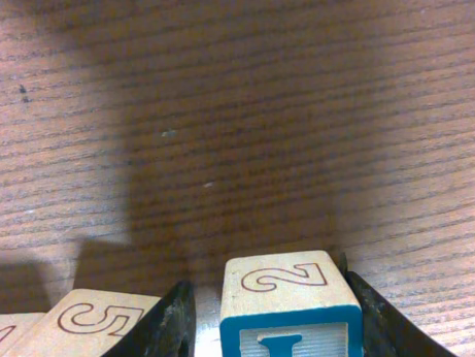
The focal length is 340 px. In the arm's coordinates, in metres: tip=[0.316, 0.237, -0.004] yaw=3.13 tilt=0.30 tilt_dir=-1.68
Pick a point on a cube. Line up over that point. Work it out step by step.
Cube: at (290, 310)
Spot straight below the gripper: (259, 307)
Offset right in the picture ≈ 0.006 m
Offset up in the picture ≈ 0.012 m
Picture right, in the arm's axes = (cos(yaw), sin(yaw)) = (cos(3.13), sin(3.13)) = (-1.000, 0.012)
Picture up, in the arm's axes = (-sin(yaw), cos(yaw)) = (-0.012, -1.000)
Move = offset right × picture right + offset up × picture up = 0.006 × (-1.000, 0.012) + 0.012 × (-0.012, -1.000) = (-0.006, -0.012) m
New position = tip + move = (0.316, 0.237) + (-0.006, -0.012) = (0.310, 0.225) m
Distance to move = √((-0.006)² + (-0.012)²) = 0.013 m
Lined up before moving (within 0.02 m)? 0.013 < 0.02, so yes
